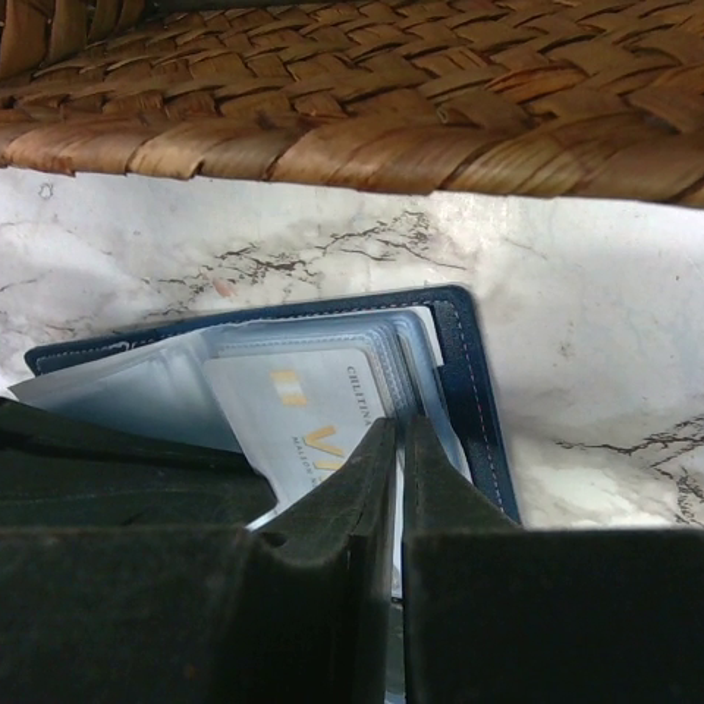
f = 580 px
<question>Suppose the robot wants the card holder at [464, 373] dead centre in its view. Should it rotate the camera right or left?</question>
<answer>right</answer>
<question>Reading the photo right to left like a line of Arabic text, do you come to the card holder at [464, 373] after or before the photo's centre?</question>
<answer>before</answer>
